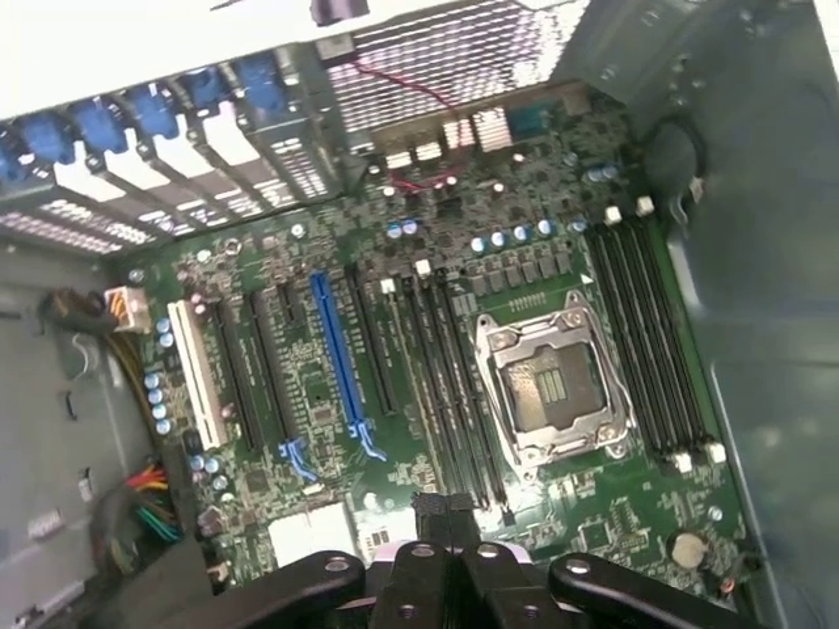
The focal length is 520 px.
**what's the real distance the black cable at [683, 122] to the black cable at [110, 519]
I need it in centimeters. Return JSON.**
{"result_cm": 33.9}

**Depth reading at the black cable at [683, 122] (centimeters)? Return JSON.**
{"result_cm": 26.0}

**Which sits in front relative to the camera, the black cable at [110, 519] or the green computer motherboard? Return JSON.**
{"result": "black cable"}

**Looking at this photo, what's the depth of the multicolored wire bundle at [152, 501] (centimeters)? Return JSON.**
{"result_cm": 27.1}

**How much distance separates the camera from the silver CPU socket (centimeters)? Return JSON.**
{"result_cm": 30.4}

